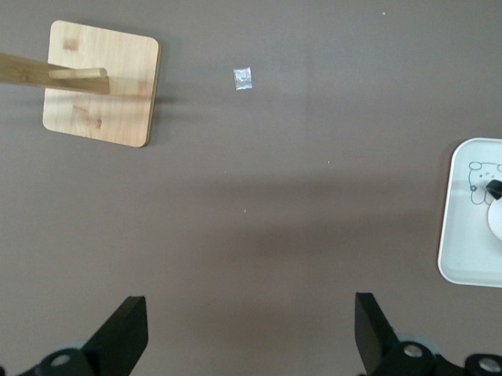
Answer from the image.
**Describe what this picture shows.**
A gripper's camera looks down on a brownish-grey surface with a wooden stand at the upper left, a small shiny scrap near the top and a white tray at the right edge.

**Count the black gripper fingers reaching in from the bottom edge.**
Two gripper fingers.

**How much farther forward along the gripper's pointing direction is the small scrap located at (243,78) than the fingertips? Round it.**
36 cm

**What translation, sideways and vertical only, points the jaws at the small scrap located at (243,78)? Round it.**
left: 4 cm; up: 16 cm

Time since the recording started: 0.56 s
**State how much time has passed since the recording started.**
0.56 s have passed since the recording started.

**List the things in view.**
A wooden stand with a peg, a small silvery scrap, a white tray with a drawing and a partly visible black and white item on it, and two black gripper fingers.

